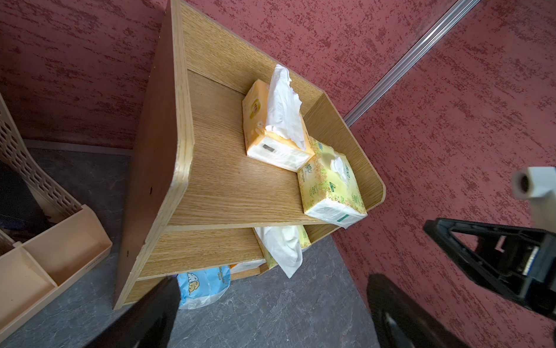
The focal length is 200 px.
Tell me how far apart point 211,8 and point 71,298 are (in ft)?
1.750

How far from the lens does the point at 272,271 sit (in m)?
0.584

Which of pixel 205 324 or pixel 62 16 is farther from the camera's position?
pixel 205 324

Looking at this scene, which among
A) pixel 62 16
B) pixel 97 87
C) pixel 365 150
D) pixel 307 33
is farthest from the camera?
pixel 365 150

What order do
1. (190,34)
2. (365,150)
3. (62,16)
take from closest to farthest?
(190,34) < (62,16) < (365,150)

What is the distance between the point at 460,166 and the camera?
623mm

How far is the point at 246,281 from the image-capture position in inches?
20.55

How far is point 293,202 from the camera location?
291mm

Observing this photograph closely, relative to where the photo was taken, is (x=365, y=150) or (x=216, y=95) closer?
(x=216, y=95)

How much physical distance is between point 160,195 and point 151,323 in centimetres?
9.5

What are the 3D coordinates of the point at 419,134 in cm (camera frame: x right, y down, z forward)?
(49.0, -12.8, 69.8)

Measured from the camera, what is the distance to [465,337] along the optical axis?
60.1 centimetres

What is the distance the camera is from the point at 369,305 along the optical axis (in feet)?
0.315

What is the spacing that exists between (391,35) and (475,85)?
287mm

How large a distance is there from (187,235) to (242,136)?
0.176 m

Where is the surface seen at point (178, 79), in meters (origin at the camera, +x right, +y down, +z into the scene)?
(-0.081, -0.073, 0.161)

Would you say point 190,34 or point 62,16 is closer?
point 190,34

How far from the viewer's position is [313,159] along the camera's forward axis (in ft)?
1.023

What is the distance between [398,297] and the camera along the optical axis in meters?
0.077

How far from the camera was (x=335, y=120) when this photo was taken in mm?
411

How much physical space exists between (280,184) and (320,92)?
0.818ft

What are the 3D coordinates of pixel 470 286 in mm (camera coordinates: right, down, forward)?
(567, 310, 596)

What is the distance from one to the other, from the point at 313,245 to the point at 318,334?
0.840 ft
